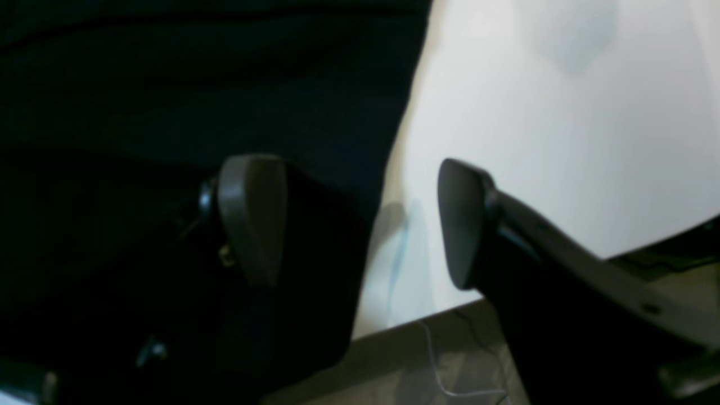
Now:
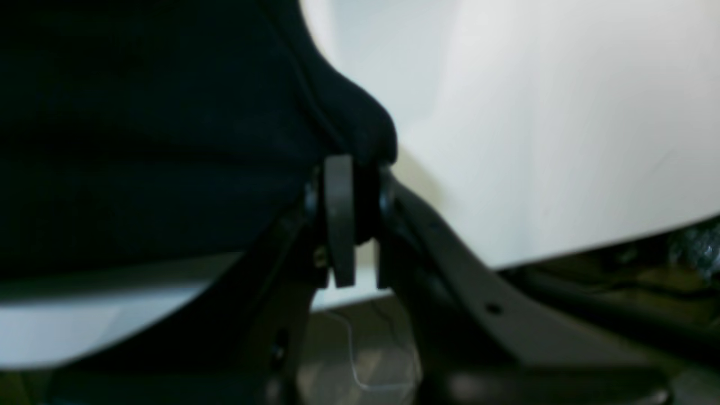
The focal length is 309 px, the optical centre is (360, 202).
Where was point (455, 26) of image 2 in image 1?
out of view
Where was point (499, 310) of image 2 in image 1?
on the gripper
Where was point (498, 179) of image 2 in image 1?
[710, 111]
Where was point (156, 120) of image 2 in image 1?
[344, 70]
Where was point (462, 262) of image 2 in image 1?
on the gripper
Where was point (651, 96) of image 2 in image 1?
out of view
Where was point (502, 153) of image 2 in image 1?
[711, 78]
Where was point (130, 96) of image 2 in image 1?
[315, 46]
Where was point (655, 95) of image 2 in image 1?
out of view
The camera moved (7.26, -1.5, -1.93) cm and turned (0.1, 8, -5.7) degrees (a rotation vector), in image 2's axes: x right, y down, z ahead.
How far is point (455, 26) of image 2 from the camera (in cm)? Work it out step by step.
Match in image 1: out of view, so can't triangulate
Estimated depth ≈ 18.4 cm
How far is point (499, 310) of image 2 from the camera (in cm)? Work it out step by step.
Match in image 1: it moves with the camera, so can't triangulate
Estimated depth ≈ 5.7 cm
